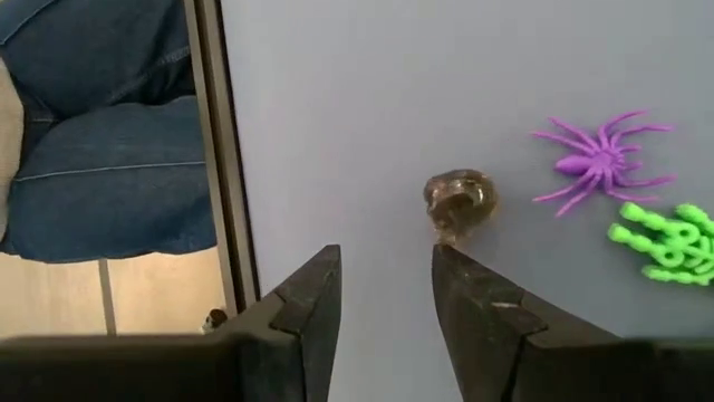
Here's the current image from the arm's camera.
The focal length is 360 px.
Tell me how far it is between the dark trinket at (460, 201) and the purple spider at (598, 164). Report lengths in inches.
1.5 inches

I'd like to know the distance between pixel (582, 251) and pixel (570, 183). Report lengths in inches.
0.8 inches

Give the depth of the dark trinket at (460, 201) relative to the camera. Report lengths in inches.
4.0 inches

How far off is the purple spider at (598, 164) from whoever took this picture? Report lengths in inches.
3.8 inches

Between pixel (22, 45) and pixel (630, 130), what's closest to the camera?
pixel (630, 130)

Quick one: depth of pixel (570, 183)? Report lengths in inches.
4.0 inches

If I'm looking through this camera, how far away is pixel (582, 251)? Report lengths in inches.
4.0 inches

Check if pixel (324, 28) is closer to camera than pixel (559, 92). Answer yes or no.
no

